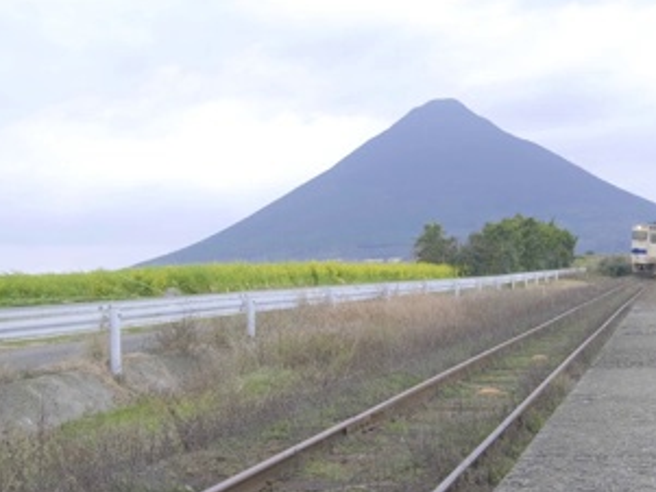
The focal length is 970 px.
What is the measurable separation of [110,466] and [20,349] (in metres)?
10.2

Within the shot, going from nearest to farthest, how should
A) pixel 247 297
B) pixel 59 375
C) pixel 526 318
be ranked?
1. pixel 59 375
2. pixel 247 297
3. pixel 526 318

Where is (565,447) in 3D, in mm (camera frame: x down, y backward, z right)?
(1369, -6509, 1615)

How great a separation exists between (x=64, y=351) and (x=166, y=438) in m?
7.49

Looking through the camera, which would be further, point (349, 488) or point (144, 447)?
point (144, 447)

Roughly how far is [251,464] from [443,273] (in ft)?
151

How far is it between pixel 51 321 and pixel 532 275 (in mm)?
33189

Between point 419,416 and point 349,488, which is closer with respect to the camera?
point 349,488

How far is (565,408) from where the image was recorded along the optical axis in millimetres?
8189

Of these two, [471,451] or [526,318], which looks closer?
[471,451]

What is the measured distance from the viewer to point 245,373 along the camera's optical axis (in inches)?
484

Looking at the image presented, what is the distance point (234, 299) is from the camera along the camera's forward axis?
14663mm

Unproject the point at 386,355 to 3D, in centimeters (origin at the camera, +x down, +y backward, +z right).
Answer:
(153, -1346, 83)

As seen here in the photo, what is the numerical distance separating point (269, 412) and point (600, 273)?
6331cm

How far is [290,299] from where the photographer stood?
16.7 m

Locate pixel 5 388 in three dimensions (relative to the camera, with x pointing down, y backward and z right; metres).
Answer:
(1.37, -9.67, -3.09)

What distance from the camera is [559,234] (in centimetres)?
7605

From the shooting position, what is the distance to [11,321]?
10.0 m

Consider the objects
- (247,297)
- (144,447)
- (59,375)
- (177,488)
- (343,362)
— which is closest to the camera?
(177,488)

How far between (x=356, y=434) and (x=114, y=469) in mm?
2108

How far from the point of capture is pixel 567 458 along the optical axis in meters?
6.15

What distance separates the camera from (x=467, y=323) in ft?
61.1

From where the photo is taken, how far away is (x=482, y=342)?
50.7 ft
